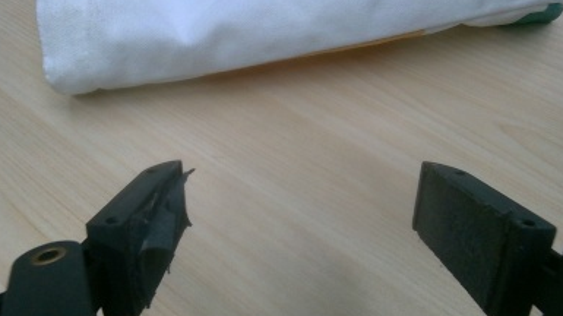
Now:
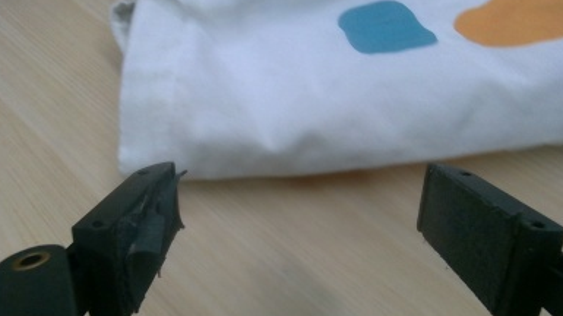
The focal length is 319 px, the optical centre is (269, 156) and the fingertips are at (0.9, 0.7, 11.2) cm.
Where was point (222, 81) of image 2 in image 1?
out of view
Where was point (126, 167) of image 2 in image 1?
[52, 75]
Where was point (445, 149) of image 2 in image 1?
[361, 34]
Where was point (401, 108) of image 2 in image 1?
out of view
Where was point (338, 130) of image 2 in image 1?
[250, 20]
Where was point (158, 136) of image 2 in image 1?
[78, 42]
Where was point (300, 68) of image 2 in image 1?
out of view
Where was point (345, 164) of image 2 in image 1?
[263, 55]
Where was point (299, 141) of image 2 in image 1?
[213, 33]
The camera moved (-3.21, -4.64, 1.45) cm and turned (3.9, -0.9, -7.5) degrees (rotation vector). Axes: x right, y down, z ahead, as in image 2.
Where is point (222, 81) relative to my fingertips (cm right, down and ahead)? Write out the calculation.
Same point in image 1: out of view, so can't triangulate
Estimated depth ~ 15.5 cm
Right of the camera = (x - centre x) * depth / focal length = (222 - 269) * 15.5 / 319 = -2.3 cm
Down from the camera = (y - centre y) * depth / focal length = (81 - 156) * 15.5 / 319 = -3.6 cm
From the fingertips = (right, down, depth) - fingertips = (-2.3, -3.6, 15.5) - (0.9, 0.7, 11.2) = (-3.2, -4.3, 4.3) cm
Is that point where the fingertips would close? no
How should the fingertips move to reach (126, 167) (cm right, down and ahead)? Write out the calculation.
Same point in image 1: (52, 75)
Lens distortion: small
With the camera's turn undone = (52, 75) rotated by (-3.9, 0.9, 7.5) degrees = (74, 72)
Parallax in y = 72 - 167 = -95 px
Pixels from centre = 72 - 156 = -84 px
Depth = (focal length * move down - pixels from centre * move ahead) / parallax = (319 * (-4.64) - (-84) * 1.45) / (-95) = (-1480.16 - (-121.8)) / (-95) = -1358.36 / (-95) = 14.3 cm
Right of the camera = (x - centre x) * depth / focal length = (126 - 269) * 14.3 / 319 = -6.4 cm
Down from the camera = (y - centre y) * depth / focal length = (167 - 156) * 14.3 / 319 = 0.5 cm
From the fingertips = (right, down, depth) - fingertips = (-6.4, 0.5, 14.3) - (0.9, 0.7, 11.2) = (-7.3, -0.2, 3.1) cm
Is that point where the fingertips would close? no
